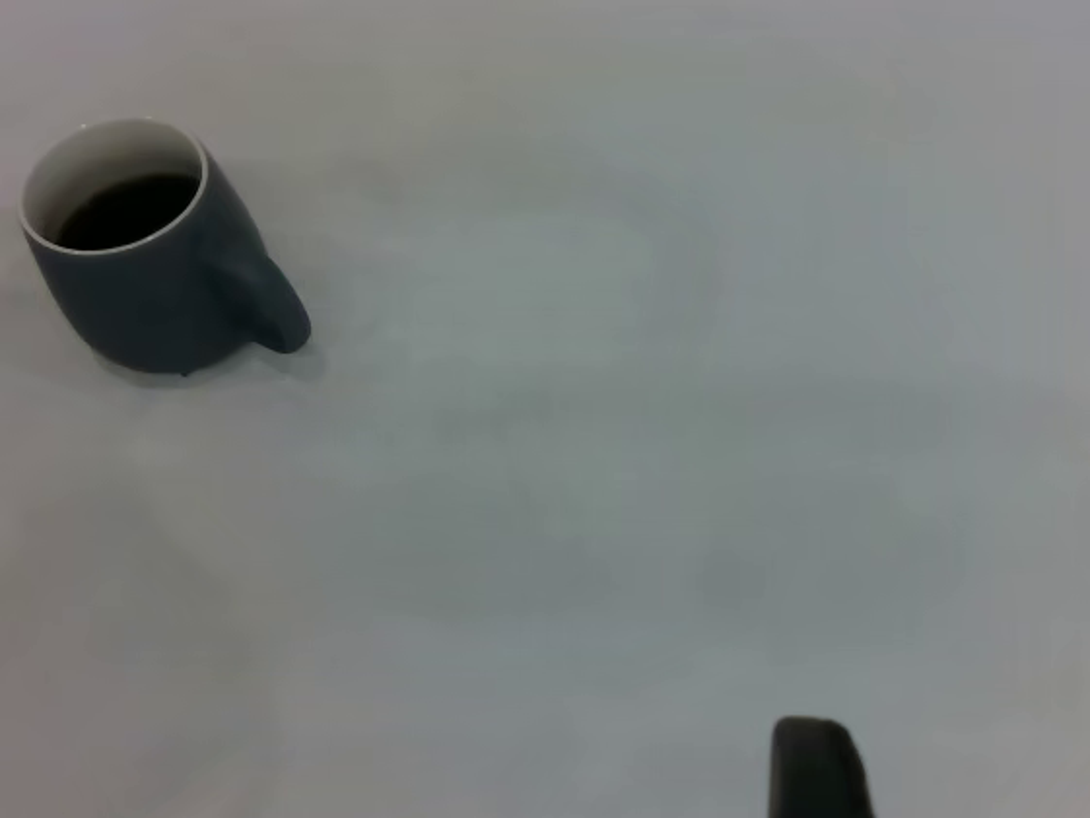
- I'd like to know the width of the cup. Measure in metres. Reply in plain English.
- That'd be about 0.094 m.
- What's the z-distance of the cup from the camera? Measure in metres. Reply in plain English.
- Around 0.494 m.
